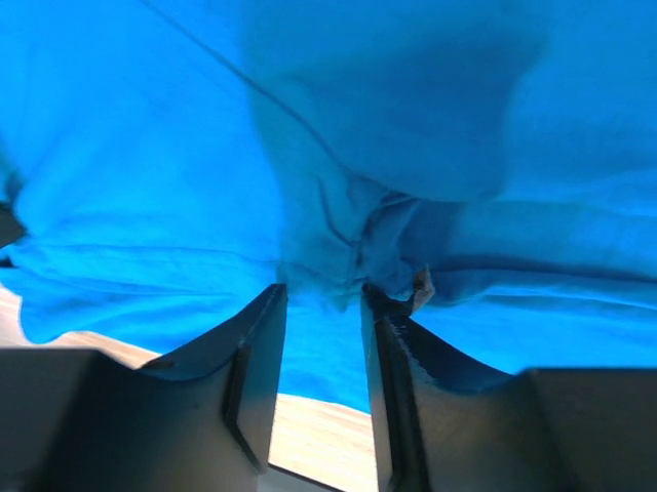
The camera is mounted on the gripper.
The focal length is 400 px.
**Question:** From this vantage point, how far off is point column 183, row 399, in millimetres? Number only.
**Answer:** 48

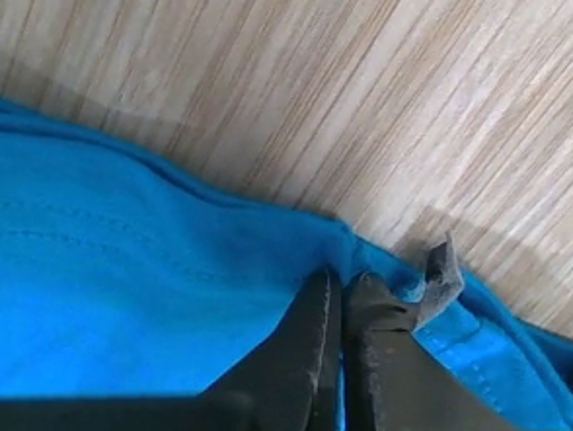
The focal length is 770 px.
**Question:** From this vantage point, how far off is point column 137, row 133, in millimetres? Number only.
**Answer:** 131

